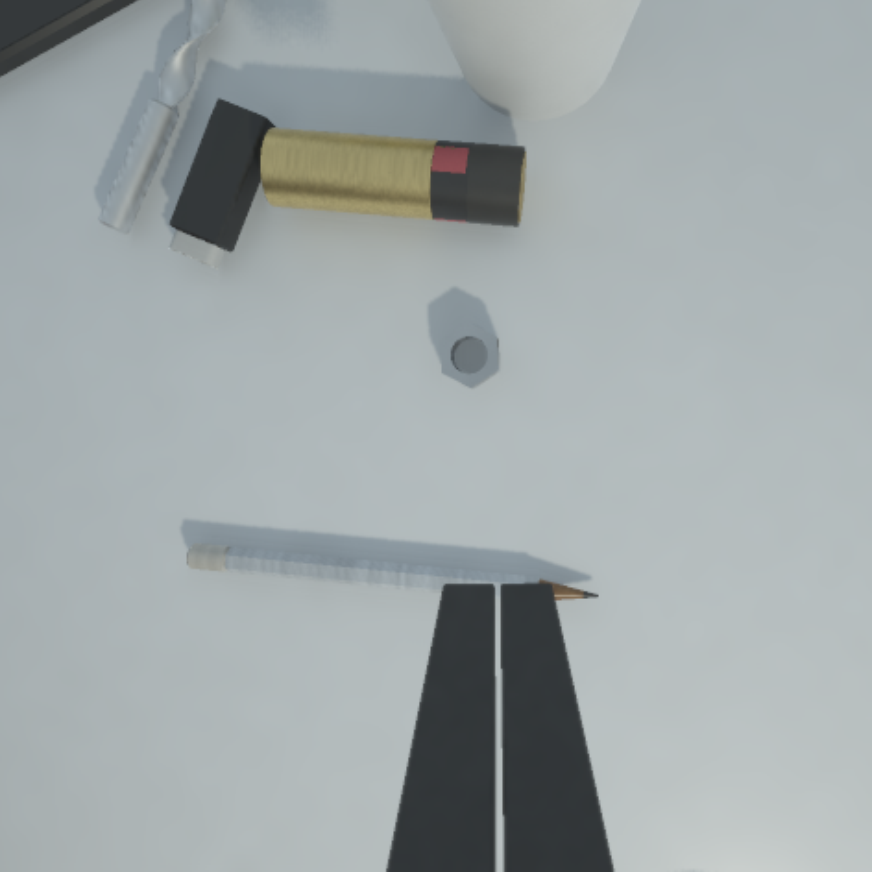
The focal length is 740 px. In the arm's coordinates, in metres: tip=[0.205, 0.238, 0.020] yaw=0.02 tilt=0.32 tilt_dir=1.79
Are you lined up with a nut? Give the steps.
Nut: pixel (451, 346)
Spot straight below the gripper: (520, 526)
Gap right in the image ~ -0.019 m
Gap up in the image ~ 0.051 m
Image right, in the arm's axes = (cos(yaw), sin(yaw)) = (cos(0.02), sin(0.02)) = (1.000, 0.020)
Image up, in the arm's axes = (-sin(yaw), cos(yaw)) = (-0.020, 1.000)
Move = gap right * image right + gap up * image up = -0.019 * (1.000, 0.020) + 0.051 * (-0.020, 1.000) = (-0.020, 0.051) m
Goal = tip + move = (0.205, 0.238) + (-0.020, 0.051) = (0.185, 0.289) m
Length of the move = sqrt((-0.020)**2 + 0.051**2) = 0.055 m
Lined up (within 0.02 m)? 0.055 >= 0.02, so no
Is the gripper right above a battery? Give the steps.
Battery: pixel (394, 176)
Spot straight below the gripper: (520, 526)
Gap right in the image ~ -0.032 m
Gap up in the image ~ 0.096 m
Image right, in the arm's axes = (cos(yaw), sin(yaw)) = (cos(0.02), sin(0.02)) = (1.000, 0.020)
Image up, in the arm's axes = (-sin(yaw), cos(yaw)) = (-0.020, 1.000)
Move = gap right * image right + gap up * image up = -0.032 * (1.000, 0.020) + 0.096 * (-0.020, 1.000) = (-0.034, 0.095) m
Goal = tip + move = (0.205, 0.238) + (-0.034, 0.095) = (0.171, 0.333) m
Length of the move = sqrt((-0.034)**2 + 0.095**2) = 0.101 m
Lined up (within 0.02 m)? 0.101 >= 0.02, so no
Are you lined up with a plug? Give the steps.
Plug: pixel (220, 183)
Spot straight below the gripper: (520, 526)
Gap right in the image ~ -0.083 m
Gap up in the image ~ 0.098 m
Image right, in the arm's axes = (cos(yaw), sin(yaw)) = (cos(0.02), sin(0.02)) = (1.000, 0.020)
Image up, in the arm's axes = (-sin(yaw), cos(yaw)) = (-0.020, 1.000)
Move = gap right * image right + gap up * image up = -0.083 * (1.000, 0.020) + 0.098 * (-0.020, 1.000) = (-0.085, 0.096) m
Goal = tip + move = (0.205, 0.238) + (-0.085, 0.096) = (0.120, 0.334) m
Length of the move = sqrt((-0.085)**2 + 0.096**2) = 0.128 m
Lined up (within 0.02 m)? 0.128 >= 0.02, so no
